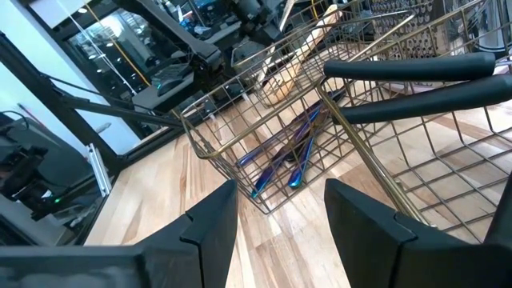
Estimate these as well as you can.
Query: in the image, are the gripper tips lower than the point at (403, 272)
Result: no
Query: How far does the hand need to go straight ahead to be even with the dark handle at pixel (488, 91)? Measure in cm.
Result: 7.2
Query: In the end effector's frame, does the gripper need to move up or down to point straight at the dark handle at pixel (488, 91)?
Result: up
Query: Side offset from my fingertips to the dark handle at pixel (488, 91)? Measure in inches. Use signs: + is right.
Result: 5.4
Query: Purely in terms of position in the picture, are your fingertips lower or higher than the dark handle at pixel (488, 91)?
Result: lower
